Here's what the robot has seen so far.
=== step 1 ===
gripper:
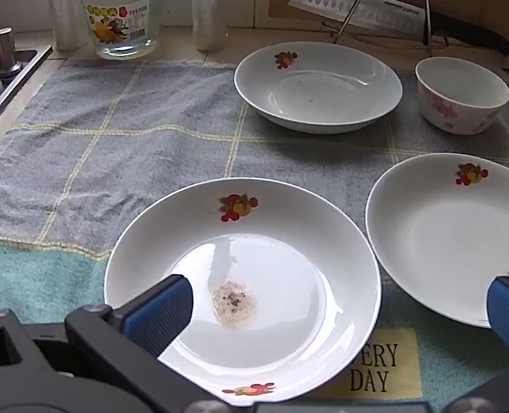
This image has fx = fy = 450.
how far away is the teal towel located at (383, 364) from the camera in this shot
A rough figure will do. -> 0.28m
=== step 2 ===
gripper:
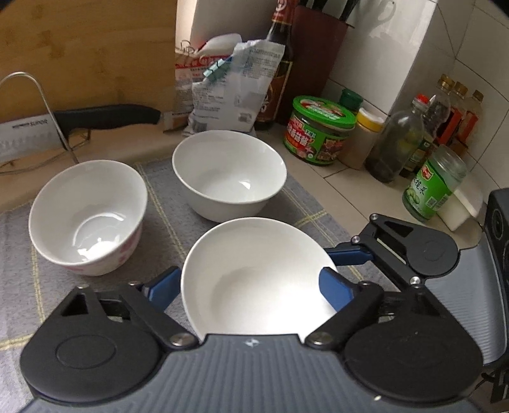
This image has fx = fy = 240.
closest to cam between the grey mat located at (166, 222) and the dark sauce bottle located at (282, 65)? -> The grey mat
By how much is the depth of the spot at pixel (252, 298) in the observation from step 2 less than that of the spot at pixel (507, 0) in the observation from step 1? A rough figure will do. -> 0.33m
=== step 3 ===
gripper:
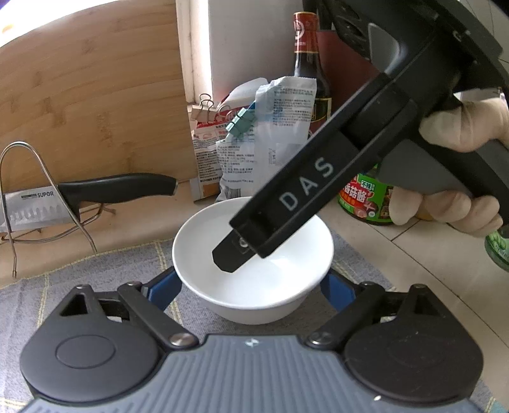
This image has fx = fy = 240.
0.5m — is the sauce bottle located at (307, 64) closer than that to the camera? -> Yes
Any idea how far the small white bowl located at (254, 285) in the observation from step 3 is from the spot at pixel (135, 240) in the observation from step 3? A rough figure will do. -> 0.16m
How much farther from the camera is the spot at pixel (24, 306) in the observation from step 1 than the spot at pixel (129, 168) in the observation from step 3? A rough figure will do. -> 0.08m
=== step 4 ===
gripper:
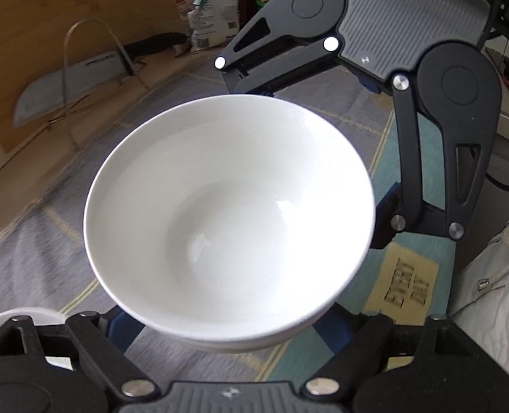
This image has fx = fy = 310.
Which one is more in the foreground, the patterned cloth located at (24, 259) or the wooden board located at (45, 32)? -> The patterned cloth
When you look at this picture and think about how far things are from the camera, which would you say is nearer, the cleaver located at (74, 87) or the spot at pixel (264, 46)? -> The spot at pixel (264, 46)
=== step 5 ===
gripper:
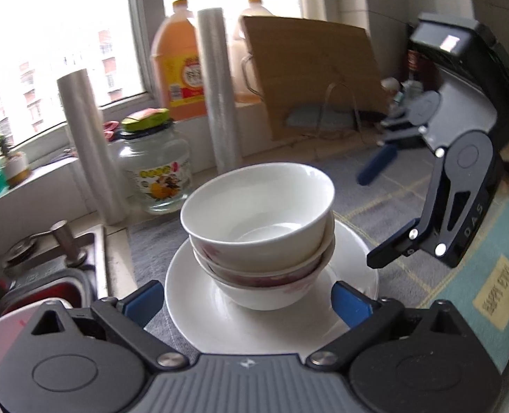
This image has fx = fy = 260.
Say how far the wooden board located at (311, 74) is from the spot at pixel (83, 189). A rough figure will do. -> 0.48m
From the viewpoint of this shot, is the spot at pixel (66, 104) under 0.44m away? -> Yes
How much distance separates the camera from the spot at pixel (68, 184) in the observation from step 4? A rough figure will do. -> 0.29m
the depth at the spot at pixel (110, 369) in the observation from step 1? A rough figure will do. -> 0.08m
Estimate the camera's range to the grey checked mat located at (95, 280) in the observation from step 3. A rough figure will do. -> 0.19m
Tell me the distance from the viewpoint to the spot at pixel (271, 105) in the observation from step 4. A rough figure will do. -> 0.13m
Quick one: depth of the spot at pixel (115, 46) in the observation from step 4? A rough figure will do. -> 0.35m
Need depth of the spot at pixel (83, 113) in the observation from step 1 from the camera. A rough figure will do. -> 0.47m
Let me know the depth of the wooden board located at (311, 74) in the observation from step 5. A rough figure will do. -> 0.44m
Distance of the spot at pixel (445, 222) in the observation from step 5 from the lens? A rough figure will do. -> 0.10m
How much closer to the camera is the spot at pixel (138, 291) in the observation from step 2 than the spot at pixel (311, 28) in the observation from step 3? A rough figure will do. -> 0.13m
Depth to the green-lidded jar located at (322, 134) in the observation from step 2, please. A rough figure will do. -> 0.31m
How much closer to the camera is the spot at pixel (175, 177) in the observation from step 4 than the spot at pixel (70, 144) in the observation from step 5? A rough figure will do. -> 0.29m
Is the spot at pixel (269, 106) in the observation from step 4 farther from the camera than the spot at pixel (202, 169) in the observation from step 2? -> No
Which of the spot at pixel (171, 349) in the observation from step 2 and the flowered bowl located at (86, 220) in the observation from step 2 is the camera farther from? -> The flowered bowl located at (86, 220) in the observation from step 2
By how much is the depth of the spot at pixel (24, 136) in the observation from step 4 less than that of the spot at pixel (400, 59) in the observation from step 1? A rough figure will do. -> 0.29m
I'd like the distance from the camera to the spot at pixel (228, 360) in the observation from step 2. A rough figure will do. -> 0.05m
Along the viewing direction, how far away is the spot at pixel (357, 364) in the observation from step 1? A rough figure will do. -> 0.28m
